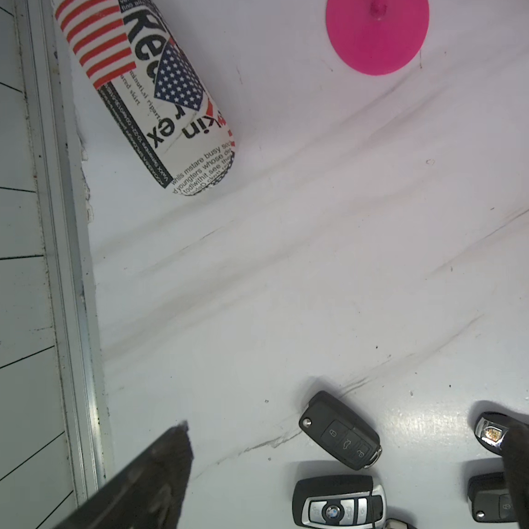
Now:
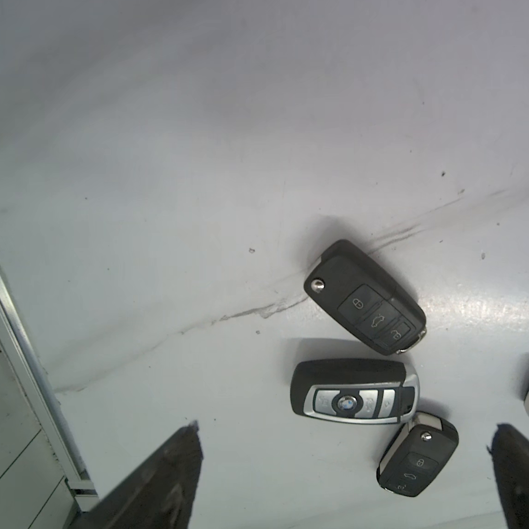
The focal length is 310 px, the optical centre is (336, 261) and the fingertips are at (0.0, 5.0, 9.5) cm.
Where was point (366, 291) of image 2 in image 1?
[337, 424]
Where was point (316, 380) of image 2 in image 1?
[310, 494]
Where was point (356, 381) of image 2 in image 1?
[338, 492]
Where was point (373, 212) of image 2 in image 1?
[339, 372]
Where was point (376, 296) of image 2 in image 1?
[344, 427]
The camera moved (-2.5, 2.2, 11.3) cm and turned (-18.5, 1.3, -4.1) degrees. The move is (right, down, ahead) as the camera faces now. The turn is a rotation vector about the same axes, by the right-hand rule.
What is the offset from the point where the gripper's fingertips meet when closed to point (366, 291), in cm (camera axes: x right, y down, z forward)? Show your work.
Match in image 1: (337, 424)
Lens distortion: small
Corrected for the turn = (337, 424) rotated by (18.5, -1.3, 4.1) degrees = (323, 311)
Disparity in x = 323 - 366 = -43 px
Pixels from centre = 323 - 336 = -13 px
Depth = (focal length · move right - pixels from centre · move ahead) / disparity = (310 · (-2.5) - (-13) · 11.3) / (-43) = (-775 - (-146.9)) / (-43) = -628.1 / (-43) = 14.6 cm
Right of the camera = (x - centre x) · depth / focal length = (366 - 336) · 14.6 / 310 = 1.4 cm
Down from the camera = (y - centre y) · depth / focal length = (291 - 261) · 14.6 / 310 = 1.4 cm
From the fingertips = (right, down, depth) - fingertips = (1.4, 1.4, 14.6) - (0.0, 5.0, 9.5) = (1.4, -3.6, 5.1) cm
Would the fingertips close on that exact spot? no
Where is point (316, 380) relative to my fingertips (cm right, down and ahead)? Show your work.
Match in image 1: (310, 494)
Lens distortion: small
Corrected for the turn = (310, 494) rotated by (18.5, -1.3, 4.1) degrees = (297, 363)
Disparity in x = 297 - 316 = -19 px
Pixels from centre = 297 - 336 = -39 px
Depth = (focal length · move right - pixels from centre · move ahead) / disparity = (310 · (-2.5) - (-39) · 11.3) / (-19) = (-775 - (-440.7)) / (-19) = -334.3 / (-19) = 17.6 cm
Right of the camera ≈ -1.1 cm
Down from the camera ≈ 6.3 cm
From the fingertips = (right, down, depth) - fingertips = (-1.1, 6.3, 17.6) - (0.0, 5.0, 9.5) = (-1.1, 1.3, 8.1) cm
Would the fingertips close on that exact spot? no
